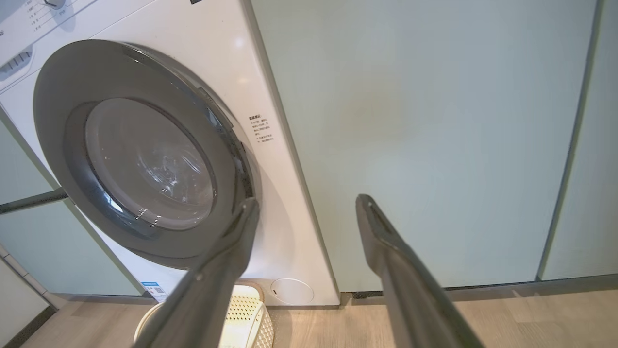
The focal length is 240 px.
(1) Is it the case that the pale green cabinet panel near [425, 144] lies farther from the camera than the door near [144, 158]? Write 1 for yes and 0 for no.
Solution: 0
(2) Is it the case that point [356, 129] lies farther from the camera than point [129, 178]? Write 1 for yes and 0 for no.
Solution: 0
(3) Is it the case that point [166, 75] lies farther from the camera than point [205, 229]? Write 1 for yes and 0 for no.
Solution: 0
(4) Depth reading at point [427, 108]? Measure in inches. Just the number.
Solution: 13.0
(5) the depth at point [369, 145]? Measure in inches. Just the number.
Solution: 14.5
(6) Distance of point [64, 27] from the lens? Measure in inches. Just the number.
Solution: 13.7
